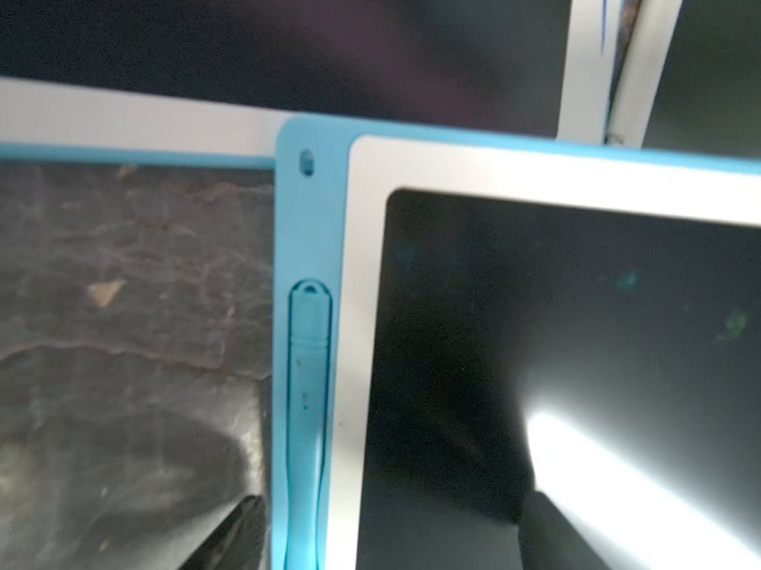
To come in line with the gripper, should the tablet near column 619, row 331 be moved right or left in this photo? Left.
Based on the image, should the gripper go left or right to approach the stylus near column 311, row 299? Left.
